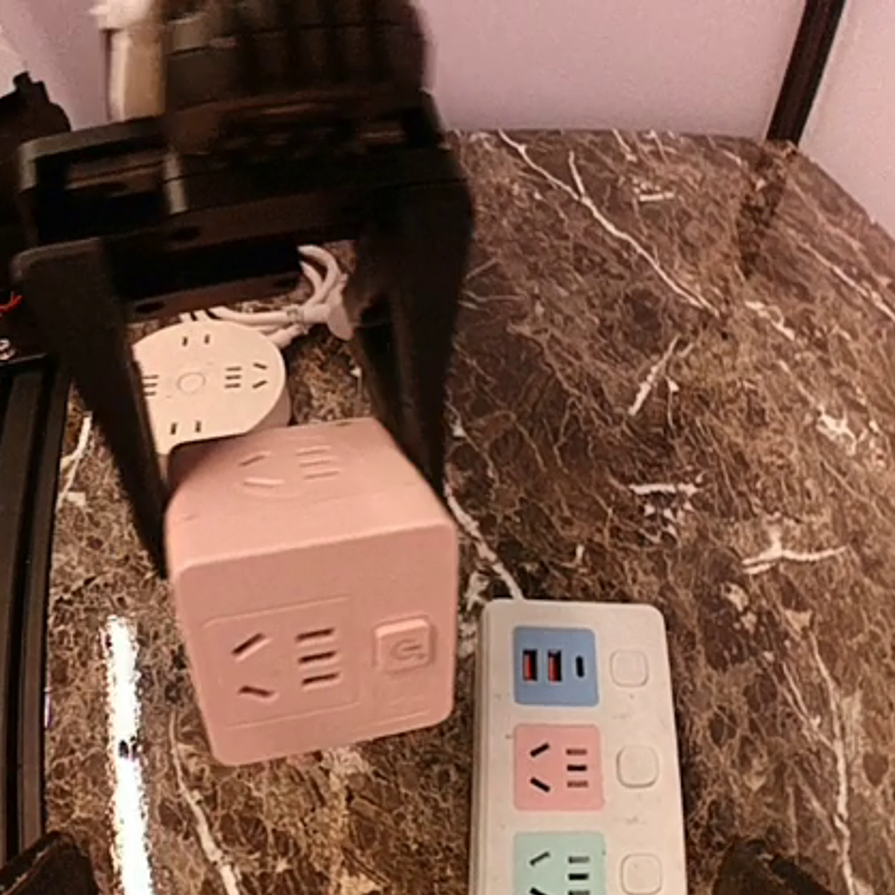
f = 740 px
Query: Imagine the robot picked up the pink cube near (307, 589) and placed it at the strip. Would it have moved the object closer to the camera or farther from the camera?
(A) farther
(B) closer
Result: (A) farther
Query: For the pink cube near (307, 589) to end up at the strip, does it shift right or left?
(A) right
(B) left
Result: (A) right
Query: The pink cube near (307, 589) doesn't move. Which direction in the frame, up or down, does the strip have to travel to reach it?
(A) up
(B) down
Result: (A) up
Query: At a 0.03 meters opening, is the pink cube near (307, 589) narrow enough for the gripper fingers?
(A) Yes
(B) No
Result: (B) No
